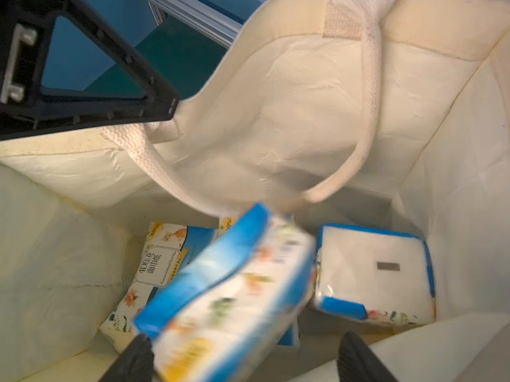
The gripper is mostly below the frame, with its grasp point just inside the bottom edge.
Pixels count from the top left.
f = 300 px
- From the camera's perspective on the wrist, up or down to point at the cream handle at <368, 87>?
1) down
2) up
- 2
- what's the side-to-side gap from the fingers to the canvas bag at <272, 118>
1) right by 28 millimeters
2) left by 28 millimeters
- 1
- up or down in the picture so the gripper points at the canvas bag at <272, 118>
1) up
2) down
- 1
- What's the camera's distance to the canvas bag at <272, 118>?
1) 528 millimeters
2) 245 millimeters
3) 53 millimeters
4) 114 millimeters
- 2
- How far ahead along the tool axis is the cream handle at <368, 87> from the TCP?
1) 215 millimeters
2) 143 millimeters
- 2
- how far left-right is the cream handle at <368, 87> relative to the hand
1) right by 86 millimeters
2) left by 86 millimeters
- 1
